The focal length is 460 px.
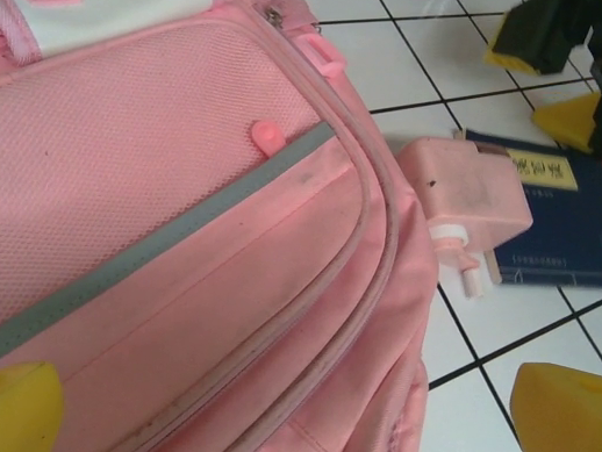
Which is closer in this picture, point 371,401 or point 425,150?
point 371,401

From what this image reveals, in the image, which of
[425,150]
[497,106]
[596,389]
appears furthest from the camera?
[497,106]

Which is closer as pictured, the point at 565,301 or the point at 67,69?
the point at 67,69

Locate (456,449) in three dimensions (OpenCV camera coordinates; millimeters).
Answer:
(90, 130, 272)

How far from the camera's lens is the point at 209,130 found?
21.2 centimetres

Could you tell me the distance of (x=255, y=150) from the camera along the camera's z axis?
22.0 centimetres

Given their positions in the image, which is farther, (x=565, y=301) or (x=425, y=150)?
(x=565, y=301)

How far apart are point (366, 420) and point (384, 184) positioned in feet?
0.378

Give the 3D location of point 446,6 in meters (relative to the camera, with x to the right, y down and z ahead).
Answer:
(0.150, -0.227, 0.474)

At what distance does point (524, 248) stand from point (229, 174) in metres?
0.246

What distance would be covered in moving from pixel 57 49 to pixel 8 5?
0.028 m

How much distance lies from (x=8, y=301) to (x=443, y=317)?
25.1 centimetres

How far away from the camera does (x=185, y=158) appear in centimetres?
20.2

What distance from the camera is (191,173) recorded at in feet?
0.660

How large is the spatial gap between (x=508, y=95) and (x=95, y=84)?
1.250 feet

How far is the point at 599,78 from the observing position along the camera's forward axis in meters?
0.311

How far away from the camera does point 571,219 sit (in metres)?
0.378

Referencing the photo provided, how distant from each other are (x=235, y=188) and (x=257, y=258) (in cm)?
3.2

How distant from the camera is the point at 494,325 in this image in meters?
0.319

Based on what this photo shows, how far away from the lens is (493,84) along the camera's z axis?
1.442ft

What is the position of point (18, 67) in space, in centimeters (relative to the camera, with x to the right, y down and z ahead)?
(-12.9, -7.2, 20.1)

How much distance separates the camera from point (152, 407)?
0.160m

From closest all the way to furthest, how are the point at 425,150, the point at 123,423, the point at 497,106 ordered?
the point at 123,423
the point at 425,150
the point at 497,106
